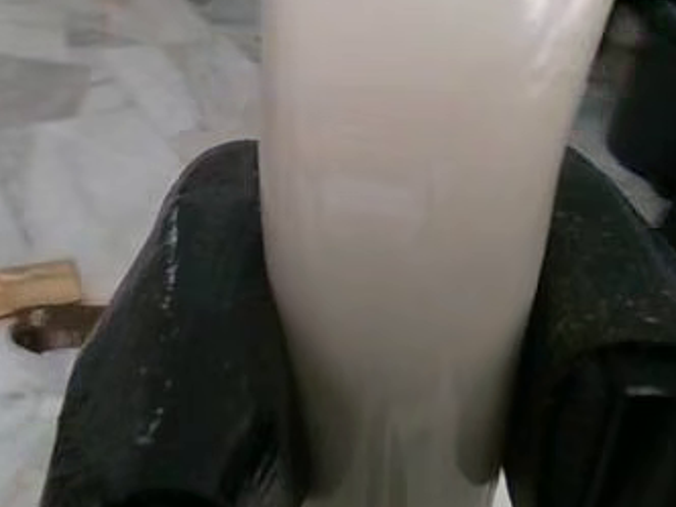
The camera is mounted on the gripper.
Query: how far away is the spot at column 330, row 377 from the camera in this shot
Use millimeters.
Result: 66
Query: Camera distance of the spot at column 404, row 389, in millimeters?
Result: 66
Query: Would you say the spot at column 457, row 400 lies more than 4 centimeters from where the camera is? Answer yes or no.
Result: Yes
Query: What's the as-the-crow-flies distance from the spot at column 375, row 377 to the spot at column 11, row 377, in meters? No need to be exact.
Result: 1.03
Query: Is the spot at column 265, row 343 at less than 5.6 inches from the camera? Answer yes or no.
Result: Yes
